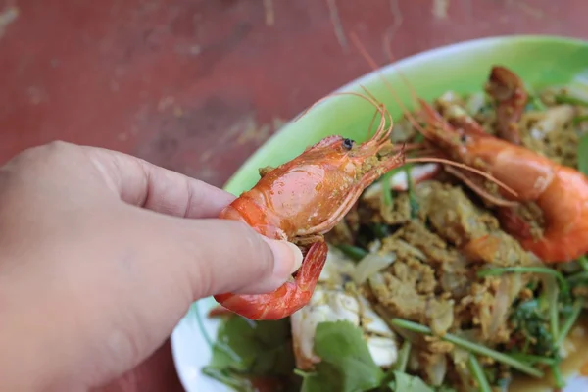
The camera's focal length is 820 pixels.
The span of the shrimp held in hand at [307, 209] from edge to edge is 3.0 cm.
